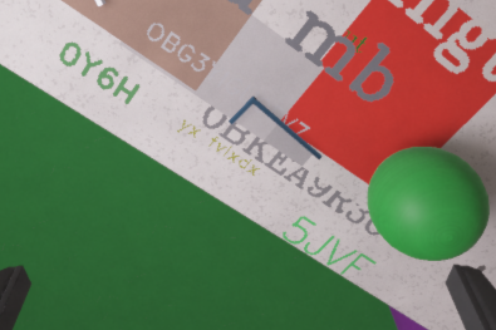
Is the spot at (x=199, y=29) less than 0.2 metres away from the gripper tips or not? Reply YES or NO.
YES
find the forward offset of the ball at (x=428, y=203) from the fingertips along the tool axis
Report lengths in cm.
8.2 centimetres
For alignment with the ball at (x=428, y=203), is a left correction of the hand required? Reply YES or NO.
NO
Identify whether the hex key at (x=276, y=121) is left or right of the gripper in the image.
right
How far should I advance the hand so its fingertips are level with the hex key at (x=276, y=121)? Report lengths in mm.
137 millimetres
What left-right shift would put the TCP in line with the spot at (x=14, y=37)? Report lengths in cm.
12.0 centimetres left
